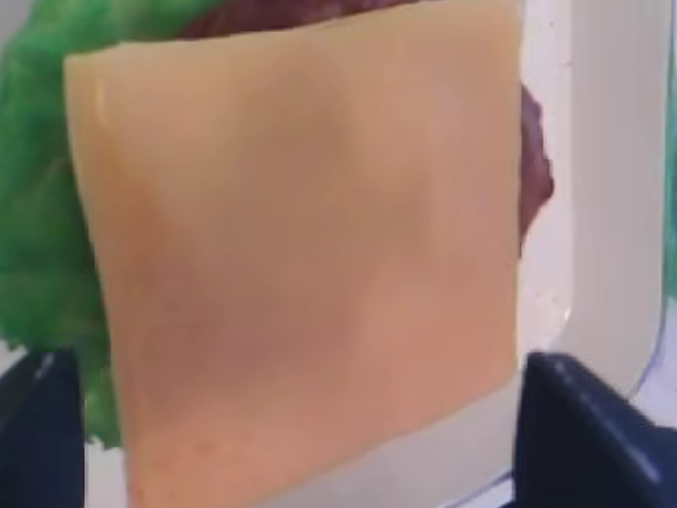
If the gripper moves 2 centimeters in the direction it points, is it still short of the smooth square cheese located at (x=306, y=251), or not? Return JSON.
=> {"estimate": true}
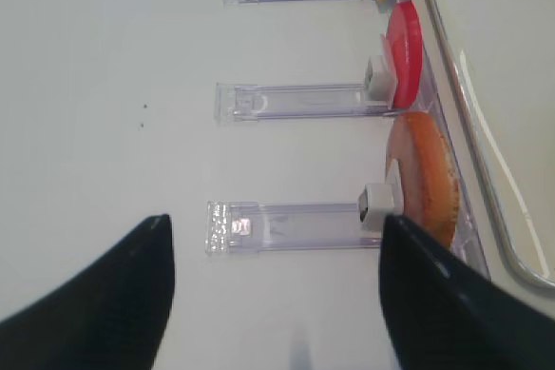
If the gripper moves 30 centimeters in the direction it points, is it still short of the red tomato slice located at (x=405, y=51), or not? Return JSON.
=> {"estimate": false}
